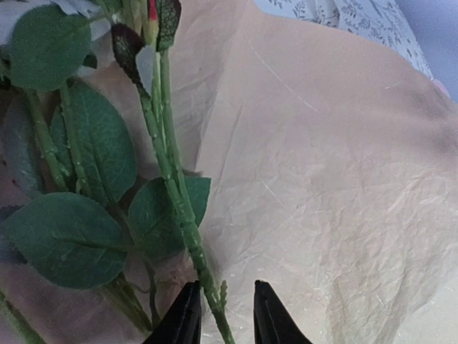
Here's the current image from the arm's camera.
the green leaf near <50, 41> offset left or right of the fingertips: left by 59 mm
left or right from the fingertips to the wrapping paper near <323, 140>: right
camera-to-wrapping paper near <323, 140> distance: 137 mm
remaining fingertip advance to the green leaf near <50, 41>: 9 mm
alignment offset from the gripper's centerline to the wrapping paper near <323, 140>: right by 57 mm and up by 44 mm
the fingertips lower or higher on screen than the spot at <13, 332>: higher
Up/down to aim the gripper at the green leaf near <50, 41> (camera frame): up
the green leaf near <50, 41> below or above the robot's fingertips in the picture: above
